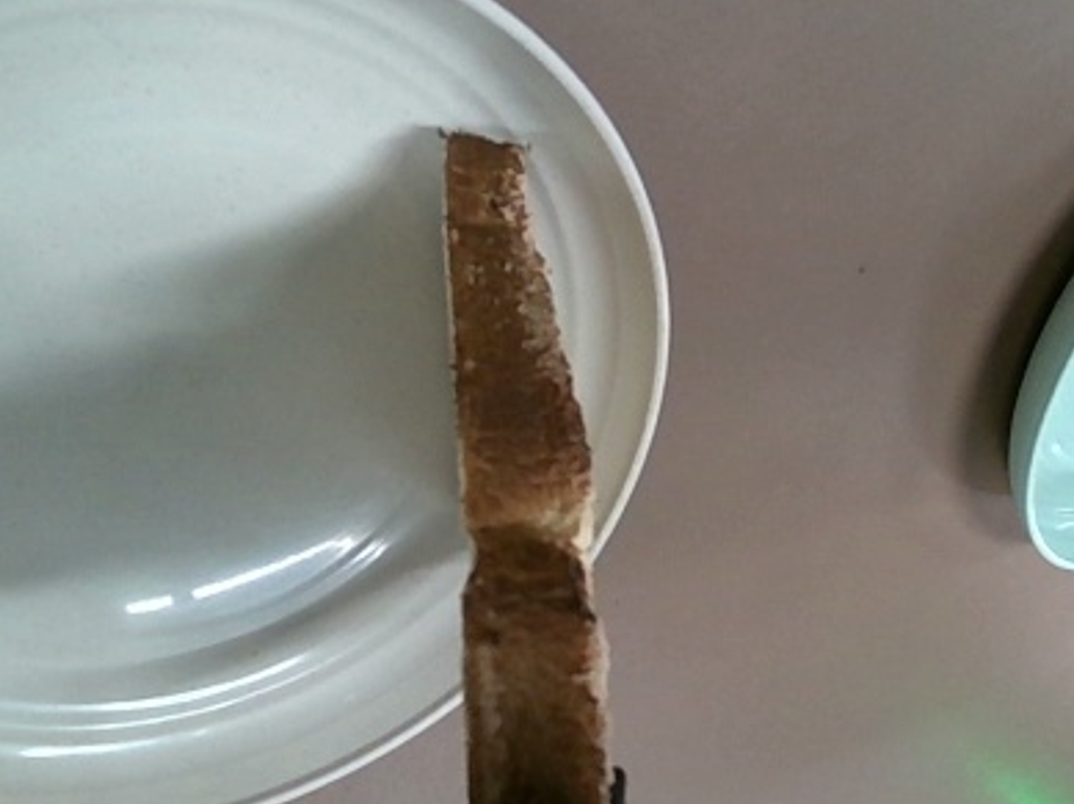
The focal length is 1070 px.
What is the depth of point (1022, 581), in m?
0.474
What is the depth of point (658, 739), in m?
0.385
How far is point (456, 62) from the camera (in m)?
0.200
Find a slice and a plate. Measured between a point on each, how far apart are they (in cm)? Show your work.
Slice: pixel (537, 650), depth ≈ 11.6 cm
Plate: pixel (100, 540), depth ≈ 21.0 cm
Offset across the image ≈ 9.4 cm
Depth offset = 21.0 - 11.6 = 9.4 cm
Total distance = √(offset across the image² + depth offset²) = √(9.4² + 9.4²) = 13.3 cm
